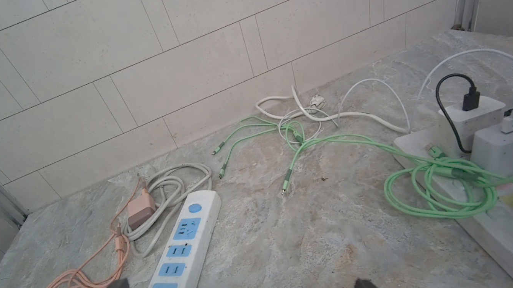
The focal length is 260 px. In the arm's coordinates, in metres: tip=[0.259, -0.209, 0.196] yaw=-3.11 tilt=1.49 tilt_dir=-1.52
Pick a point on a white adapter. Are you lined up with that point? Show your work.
White adapter: pixel (505, 153)
Where the gripper would land if it went straight down: below the picture
Error right in the picture ≈ 0.239 m
Error up in the picture ≈ 0.158 m
Picture right, in the arm's axes = (cos(yaw), sin(yaw)) = (cos(-3.11), sin(-3.11)) = (-1.000, -0.032)
Picture up, in the arm's axes = (-sin(yaw), cos(yaw)) = (0.032, -1.000)
Move = error right * picture right + error up * picture up = 0.239 * (-1.000, -0.032) + 0.158 * (0.032, -1.000) = (-0.234, -0.166) m
Target = tip + move = (0.259, -0.209) + (-0.234, -0.166) = (0.025, -0.375) m
Length of the move = sqrt((-0.234)^2 + (-0.166)^2) = 0.287 m
Lined up (within 0.02 m)? 0.287 >= 0.02, so no
